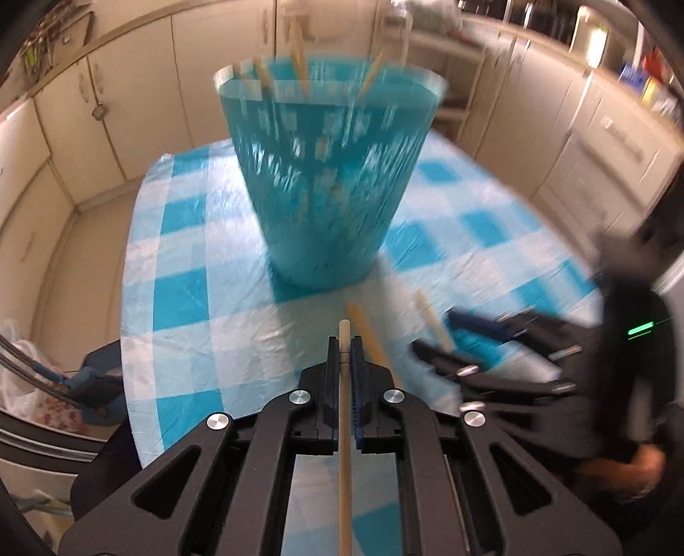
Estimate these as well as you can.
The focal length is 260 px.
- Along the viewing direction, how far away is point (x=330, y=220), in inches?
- About 6 inches from the camera.
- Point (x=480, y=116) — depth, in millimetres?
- Close to 785 millimetres.
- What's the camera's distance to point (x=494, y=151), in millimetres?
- 799 millimetres, roughly.
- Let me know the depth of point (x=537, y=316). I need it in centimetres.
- The camera is 16 centimetres from point (x=537, y=316).
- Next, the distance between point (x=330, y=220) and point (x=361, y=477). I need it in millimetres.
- I get 165 millimetres.
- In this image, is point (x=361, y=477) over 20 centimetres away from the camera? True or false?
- False
